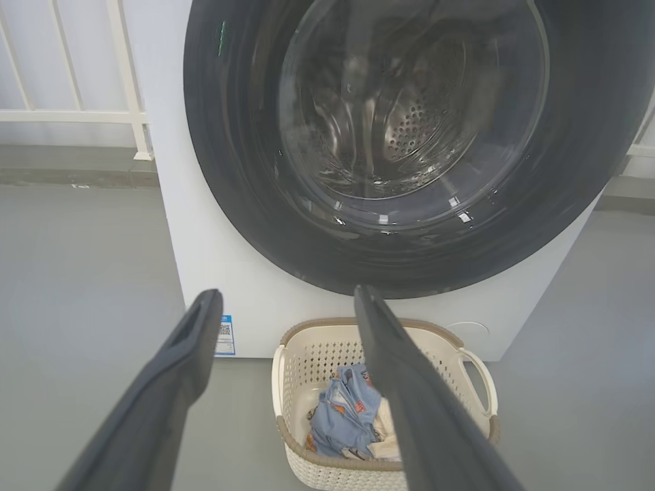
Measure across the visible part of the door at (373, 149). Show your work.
Real size: about 44.9 cm
Edges: (194, 149), (627, 149)
Size in the image = 627 - 194 = 433 px
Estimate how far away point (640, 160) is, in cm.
126.2
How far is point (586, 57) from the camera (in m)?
0.313
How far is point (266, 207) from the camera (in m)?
0.398
